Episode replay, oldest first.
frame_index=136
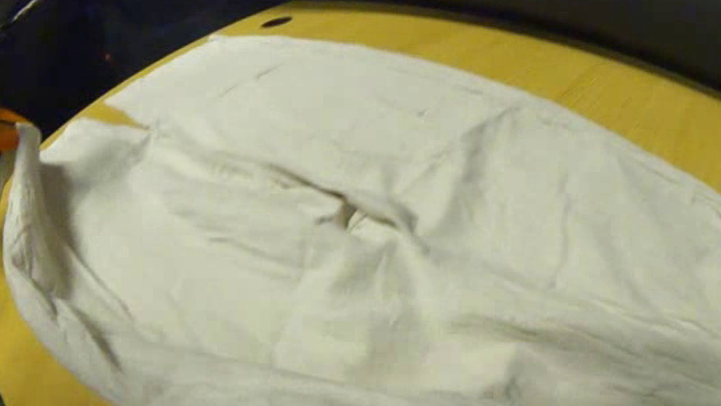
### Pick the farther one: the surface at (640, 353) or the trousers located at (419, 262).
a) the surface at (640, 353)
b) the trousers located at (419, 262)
b

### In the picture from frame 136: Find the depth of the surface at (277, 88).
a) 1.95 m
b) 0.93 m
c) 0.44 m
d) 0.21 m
c

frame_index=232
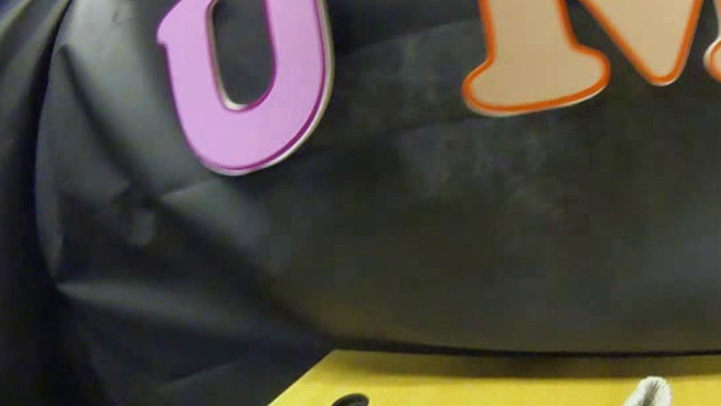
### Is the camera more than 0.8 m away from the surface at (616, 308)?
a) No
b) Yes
a

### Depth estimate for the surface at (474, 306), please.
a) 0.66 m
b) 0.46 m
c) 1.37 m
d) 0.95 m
b

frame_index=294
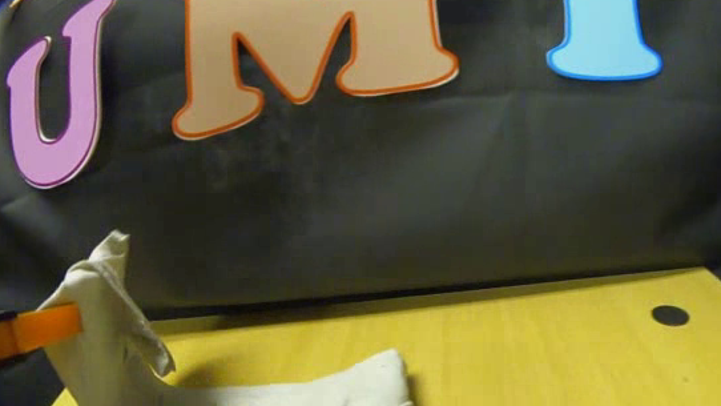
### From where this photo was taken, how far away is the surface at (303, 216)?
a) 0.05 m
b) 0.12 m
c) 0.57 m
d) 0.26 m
c

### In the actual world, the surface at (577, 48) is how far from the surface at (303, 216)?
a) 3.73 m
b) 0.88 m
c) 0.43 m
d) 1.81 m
c

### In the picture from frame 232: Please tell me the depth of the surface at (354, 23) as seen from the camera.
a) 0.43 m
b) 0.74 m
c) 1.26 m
a

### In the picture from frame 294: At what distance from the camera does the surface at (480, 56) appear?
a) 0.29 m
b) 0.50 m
b

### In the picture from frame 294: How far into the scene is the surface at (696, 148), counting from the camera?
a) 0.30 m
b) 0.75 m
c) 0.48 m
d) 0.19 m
c

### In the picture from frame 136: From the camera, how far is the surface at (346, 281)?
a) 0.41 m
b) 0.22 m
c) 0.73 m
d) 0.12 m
b

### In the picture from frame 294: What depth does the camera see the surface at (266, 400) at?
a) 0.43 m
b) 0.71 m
a

